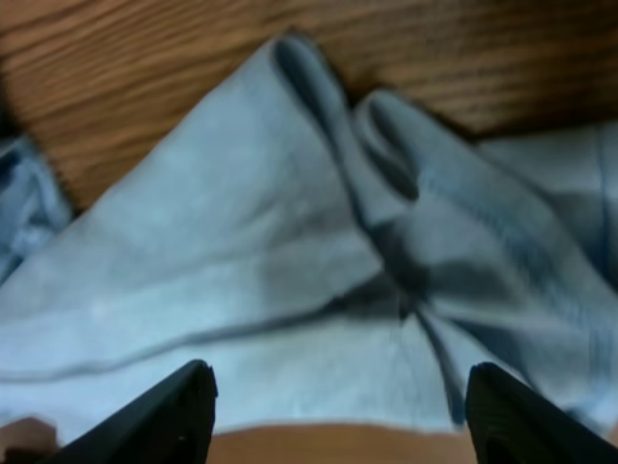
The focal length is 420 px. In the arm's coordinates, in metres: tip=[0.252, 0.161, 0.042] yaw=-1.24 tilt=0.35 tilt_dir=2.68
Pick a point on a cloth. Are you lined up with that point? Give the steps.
Cloth: pixel (336, 251)
Where the gripper would land: (366, 291)
Offset right in the image ≈ -0.008 m
Offset up in the image ≈ 0.013 m
Image right, in the arm's axes = (cos(yaw), sin(yaw)) = (cos(-1.24), sin(-1.24)) = (0.325, -0.946)
Image up, in the arm's axes = (-sin(yaw), cos(yaw)) = (0.946, 0.325)
Move = offset right × image right + offset up × image up = -0.008 × (0.325, -0.946) + 0.013 × (0.946, 0.325) = (0.010, 0.012) m
New position = tip + move = (0.252, 0.161) + (0.010, 0.012) = (0.262, 0.173) m
Distance to move = √(0.010² + 0.012²) = 0.016 m
Lined up (within 0.02 m)? 0.016 < 0.02, so yes
